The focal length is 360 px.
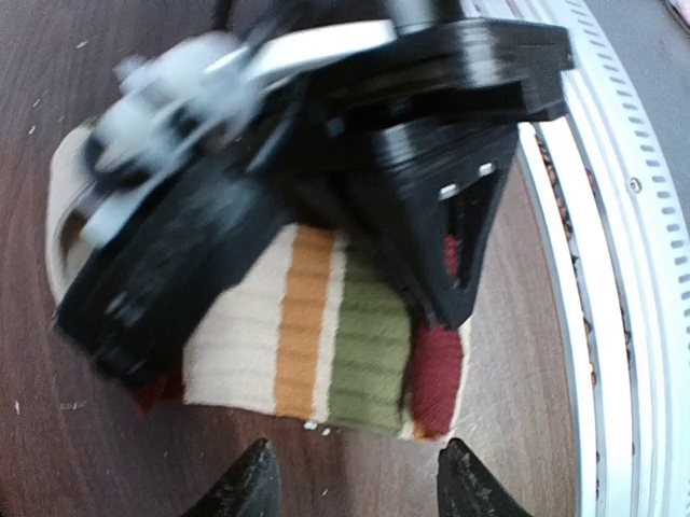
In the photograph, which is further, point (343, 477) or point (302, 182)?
point (343, 477)

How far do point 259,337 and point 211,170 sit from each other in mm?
93

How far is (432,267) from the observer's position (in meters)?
0.11

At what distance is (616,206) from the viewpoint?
171mm

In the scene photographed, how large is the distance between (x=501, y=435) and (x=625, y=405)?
83mm

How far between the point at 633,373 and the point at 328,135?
20.0 centimetres

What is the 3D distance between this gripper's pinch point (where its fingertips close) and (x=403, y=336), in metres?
0.06

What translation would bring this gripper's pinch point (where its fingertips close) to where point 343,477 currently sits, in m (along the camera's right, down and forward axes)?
(-0.006, 0.037, 0.045)

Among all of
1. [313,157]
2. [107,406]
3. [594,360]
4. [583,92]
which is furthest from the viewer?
[583,92]

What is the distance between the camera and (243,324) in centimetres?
14.2

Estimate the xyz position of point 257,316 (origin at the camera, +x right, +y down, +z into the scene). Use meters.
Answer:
(-0.039, 0.019, 0.143)

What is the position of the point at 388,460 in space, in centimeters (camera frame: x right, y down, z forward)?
(1.5, 8.2, 14.2)

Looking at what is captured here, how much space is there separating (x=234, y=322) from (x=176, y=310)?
0.08 metres

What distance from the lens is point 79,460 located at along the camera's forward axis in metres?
0.13

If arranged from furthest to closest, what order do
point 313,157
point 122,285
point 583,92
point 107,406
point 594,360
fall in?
point 583,92 > point 594,360 > point 107,406 > point 313,157 > point 122,285

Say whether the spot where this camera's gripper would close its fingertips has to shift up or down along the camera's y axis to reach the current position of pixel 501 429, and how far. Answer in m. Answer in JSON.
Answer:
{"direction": "down", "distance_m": 0.021}

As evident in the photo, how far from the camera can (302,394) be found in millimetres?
140

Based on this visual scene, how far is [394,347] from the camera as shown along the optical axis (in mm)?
138

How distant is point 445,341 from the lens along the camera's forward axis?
0.438 ft

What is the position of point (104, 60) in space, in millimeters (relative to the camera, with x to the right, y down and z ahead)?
(-154, -128, 161)

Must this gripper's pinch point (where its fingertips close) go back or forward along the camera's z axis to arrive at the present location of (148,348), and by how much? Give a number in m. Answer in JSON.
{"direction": "back", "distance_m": 0.034}

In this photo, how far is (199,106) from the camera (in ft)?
0.16

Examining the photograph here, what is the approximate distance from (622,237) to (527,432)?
0.12 meters

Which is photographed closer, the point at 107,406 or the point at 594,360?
the point at 107,406

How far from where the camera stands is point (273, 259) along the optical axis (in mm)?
144

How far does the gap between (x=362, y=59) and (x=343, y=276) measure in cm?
8.8

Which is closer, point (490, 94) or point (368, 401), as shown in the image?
point (490, 94)
